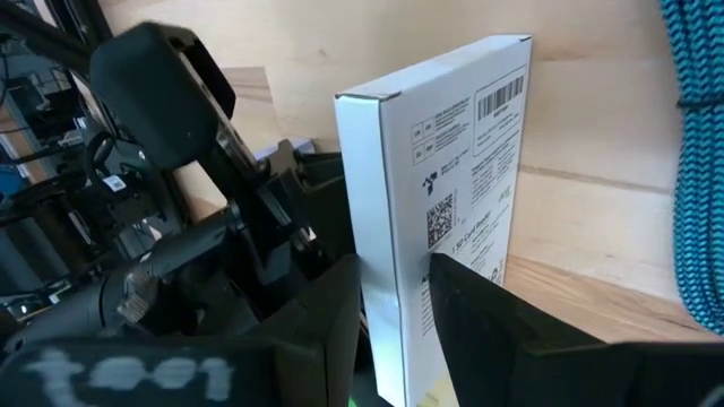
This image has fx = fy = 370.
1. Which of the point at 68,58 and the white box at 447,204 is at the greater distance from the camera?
point at 68,58
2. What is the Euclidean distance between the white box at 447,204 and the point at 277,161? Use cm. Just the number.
7.2
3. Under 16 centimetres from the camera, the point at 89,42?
Nope
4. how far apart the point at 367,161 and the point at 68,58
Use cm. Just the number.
38.1
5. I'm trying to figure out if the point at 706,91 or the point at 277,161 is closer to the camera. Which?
point at 706,91
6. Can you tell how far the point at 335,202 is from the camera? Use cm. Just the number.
14.1
